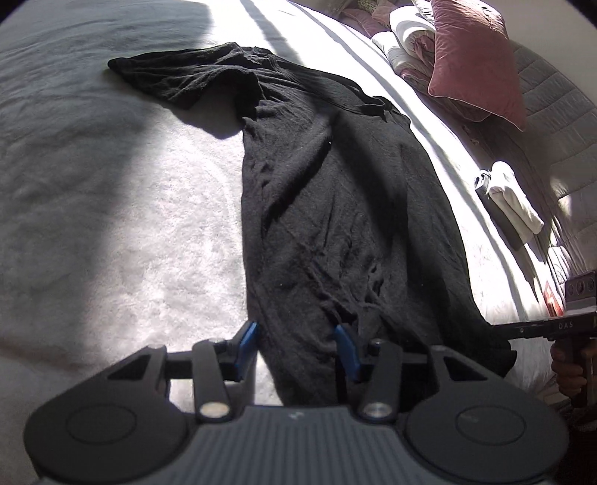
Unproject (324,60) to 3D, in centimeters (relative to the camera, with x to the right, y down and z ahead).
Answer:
(5.9, -43.1, 47.9)

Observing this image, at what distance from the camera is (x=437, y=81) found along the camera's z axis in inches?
28.54

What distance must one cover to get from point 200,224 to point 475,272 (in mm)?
363

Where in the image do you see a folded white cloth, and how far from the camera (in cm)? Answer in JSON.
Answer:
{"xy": [515, 202], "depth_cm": 48.4}

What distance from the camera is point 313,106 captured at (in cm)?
31.9

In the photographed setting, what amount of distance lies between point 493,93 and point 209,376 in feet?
3.643

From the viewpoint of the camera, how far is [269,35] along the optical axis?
432 mm

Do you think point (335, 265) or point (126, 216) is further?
point (335, 265)

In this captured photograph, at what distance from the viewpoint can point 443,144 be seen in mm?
578

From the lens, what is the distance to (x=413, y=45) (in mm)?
755

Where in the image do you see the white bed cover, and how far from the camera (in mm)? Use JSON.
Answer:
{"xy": [149, 231], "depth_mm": 150}

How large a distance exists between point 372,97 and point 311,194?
1.251ft

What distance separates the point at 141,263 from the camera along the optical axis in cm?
14.0

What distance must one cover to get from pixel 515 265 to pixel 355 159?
47.3 centimetres

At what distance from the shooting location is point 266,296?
0.166m

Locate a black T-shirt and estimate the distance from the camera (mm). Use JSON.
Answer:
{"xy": [336, 187], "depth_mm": 250}

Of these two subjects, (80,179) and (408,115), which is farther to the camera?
(408,115)

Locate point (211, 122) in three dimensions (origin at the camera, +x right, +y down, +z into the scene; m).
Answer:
(-0.076, -0.126, 0.220)

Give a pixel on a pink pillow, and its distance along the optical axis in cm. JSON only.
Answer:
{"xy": [474, 60], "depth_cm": 61.6}

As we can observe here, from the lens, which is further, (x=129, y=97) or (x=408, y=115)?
(x=408, y=115)

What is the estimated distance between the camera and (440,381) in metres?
0.066
